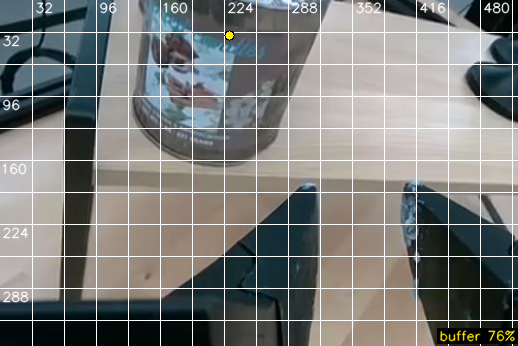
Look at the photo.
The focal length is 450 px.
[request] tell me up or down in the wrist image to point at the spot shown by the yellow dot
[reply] up
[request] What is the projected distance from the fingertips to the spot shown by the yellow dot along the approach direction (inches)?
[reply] 3
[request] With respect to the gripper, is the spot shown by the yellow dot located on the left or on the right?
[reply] left
